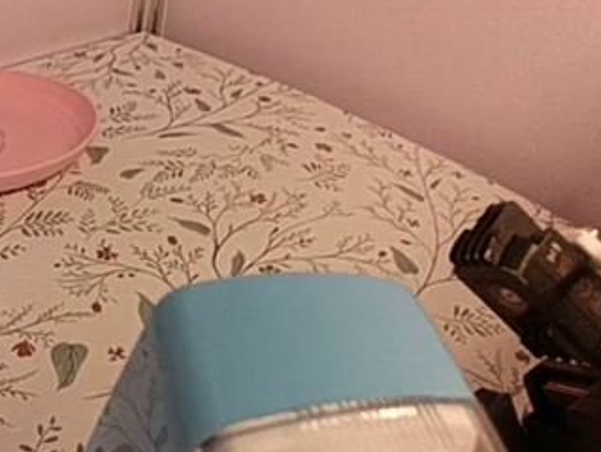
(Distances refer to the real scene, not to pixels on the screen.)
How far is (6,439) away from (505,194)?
1.646 ft

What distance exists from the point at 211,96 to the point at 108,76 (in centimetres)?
10.9

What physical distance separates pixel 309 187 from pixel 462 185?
0.167m

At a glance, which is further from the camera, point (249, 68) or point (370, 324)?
point (249, 68)

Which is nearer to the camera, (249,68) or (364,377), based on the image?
(364,377)

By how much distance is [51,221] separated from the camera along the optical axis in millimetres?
406

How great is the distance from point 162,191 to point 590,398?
1.120ft

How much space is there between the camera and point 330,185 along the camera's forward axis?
0.533 meters

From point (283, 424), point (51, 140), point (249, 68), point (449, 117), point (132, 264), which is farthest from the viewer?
point (249, 68)

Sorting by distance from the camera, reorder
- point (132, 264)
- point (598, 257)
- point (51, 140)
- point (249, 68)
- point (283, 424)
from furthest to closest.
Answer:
point (249, 68) → point (51, 140) → point (132, 264) → point (598, 257) → point (283, 424)

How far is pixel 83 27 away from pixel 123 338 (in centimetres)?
52.0

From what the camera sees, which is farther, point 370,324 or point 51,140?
point 51,140

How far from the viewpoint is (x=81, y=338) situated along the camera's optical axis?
32.6cm

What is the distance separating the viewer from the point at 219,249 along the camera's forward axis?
0.423 m

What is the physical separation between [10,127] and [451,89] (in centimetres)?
43.9

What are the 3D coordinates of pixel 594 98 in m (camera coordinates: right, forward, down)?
(0.294, 0.592, -0.128)

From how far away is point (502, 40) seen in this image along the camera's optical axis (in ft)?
2.026

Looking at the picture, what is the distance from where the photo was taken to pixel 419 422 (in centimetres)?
6.9

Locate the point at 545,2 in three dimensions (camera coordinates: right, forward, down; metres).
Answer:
(0.245, 0.582, -0.219)

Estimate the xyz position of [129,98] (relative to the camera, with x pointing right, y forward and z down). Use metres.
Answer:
(-0.161, 0.591, -0.123)

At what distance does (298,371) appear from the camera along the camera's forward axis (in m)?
0.071

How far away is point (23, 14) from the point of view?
63.2cm

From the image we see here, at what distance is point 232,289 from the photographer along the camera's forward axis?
0.080 metres
